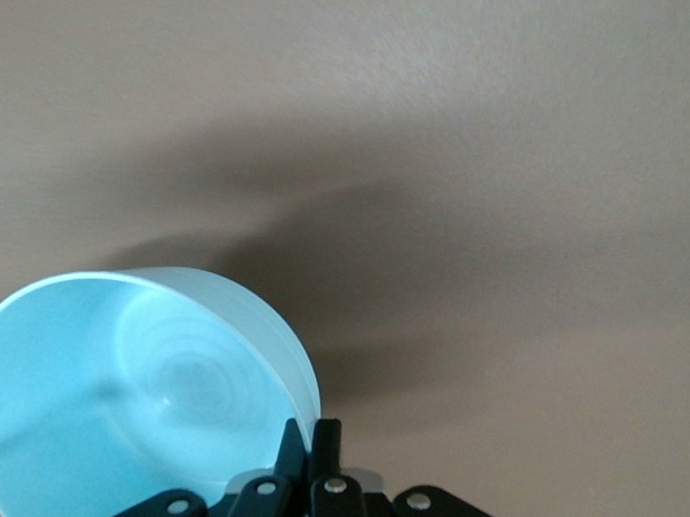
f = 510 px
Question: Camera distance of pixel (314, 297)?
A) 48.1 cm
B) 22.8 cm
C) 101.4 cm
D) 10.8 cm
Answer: B

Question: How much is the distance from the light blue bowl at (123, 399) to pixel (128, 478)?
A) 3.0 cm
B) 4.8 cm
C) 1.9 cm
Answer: A

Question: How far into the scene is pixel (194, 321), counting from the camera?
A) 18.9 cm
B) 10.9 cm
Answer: A

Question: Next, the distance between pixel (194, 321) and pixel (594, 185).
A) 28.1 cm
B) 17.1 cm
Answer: B

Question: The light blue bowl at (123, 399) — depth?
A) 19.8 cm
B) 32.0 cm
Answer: A

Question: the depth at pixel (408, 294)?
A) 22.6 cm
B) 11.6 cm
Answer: A

